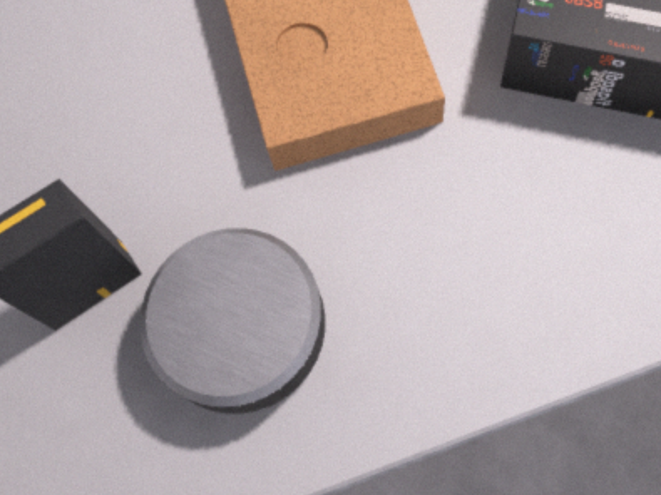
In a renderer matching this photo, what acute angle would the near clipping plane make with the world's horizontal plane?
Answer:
Around 18°.
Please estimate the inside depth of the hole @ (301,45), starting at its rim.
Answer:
Around 3 millimetres.
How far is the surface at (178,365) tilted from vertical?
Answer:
Around 90°.
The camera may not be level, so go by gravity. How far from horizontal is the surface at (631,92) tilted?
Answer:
Around 90°.
